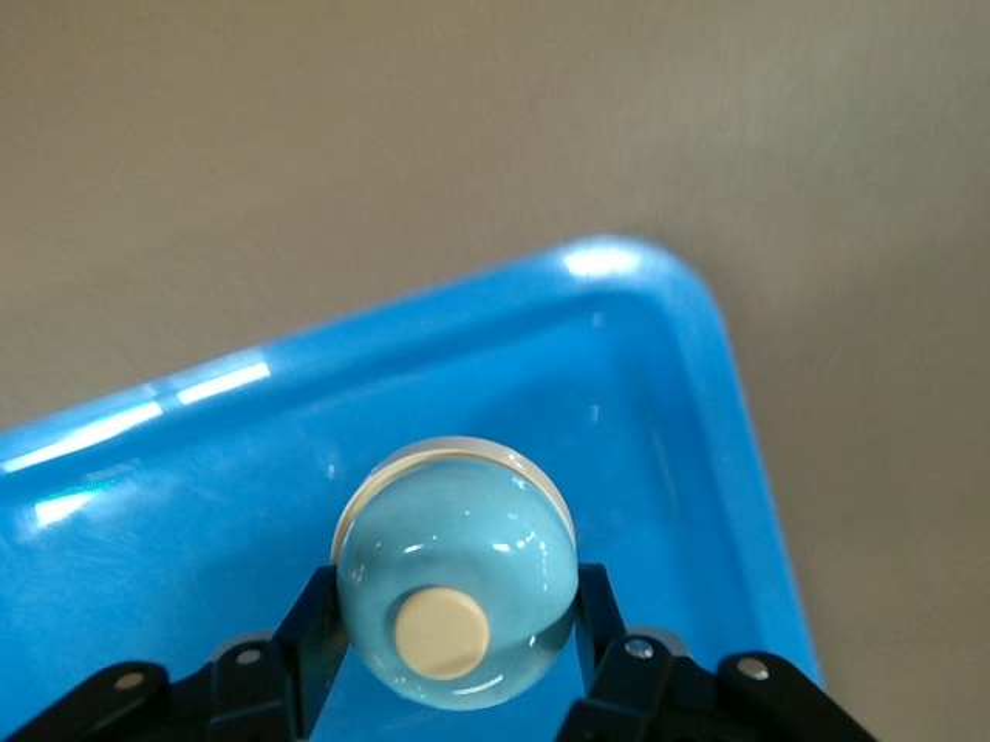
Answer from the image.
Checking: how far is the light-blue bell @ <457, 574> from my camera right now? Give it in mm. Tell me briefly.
From the viewpoint of this photo, the light-blue bell @ <457, 574> is 123 mm away.

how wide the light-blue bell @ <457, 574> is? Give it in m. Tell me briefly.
A gripper closing on the light-blue bell @ <457, 574> needs an opening of about 0.05 m.

